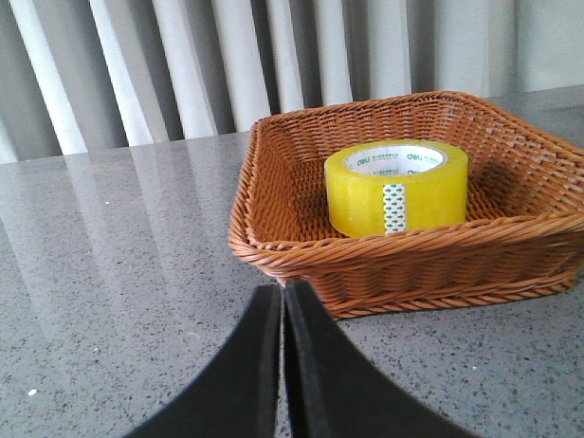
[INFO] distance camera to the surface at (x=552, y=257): 266 millimeters
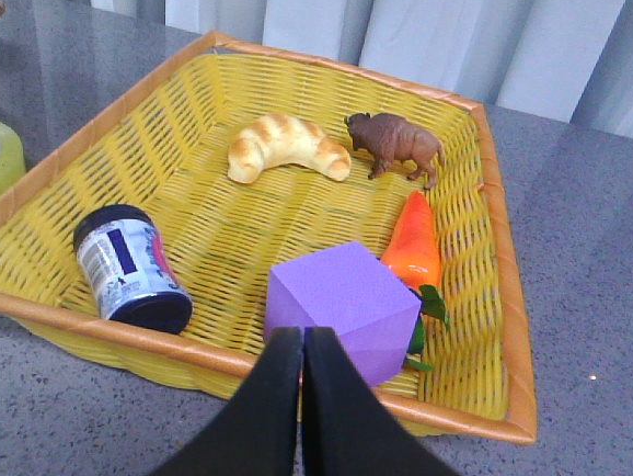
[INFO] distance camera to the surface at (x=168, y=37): 676 millimeters
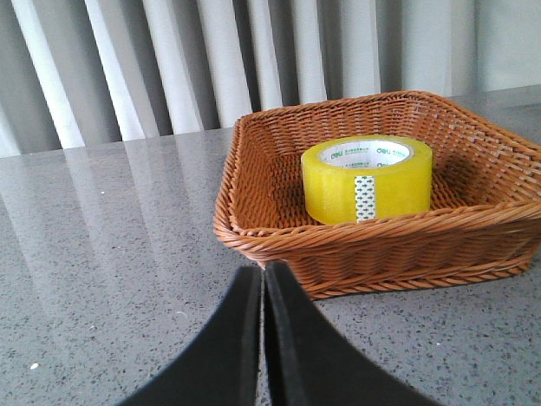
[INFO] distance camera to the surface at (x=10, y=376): 271 millimeters
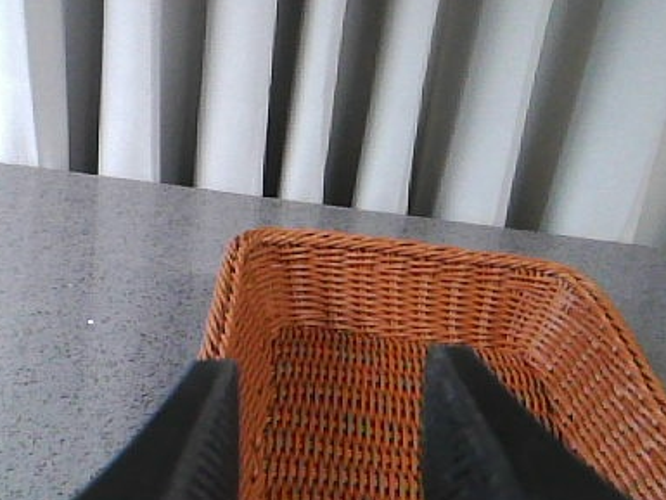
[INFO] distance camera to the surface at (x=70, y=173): 745 millimeters
